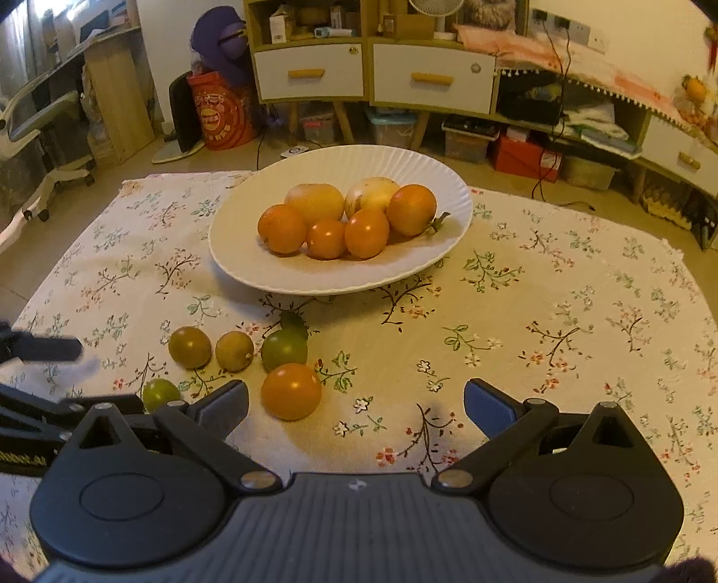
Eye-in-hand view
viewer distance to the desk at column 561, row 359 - 195 millimeters
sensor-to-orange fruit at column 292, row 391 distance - 172 millimeters
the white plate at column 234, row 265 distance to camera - 216 millimeters
